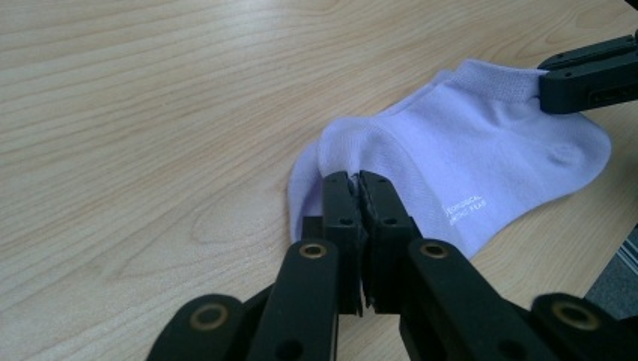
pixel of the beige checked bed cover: not in the image
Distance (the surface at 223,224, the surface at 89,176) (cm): 6
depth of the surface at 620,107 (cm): 25
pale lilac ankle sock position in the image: 480,161
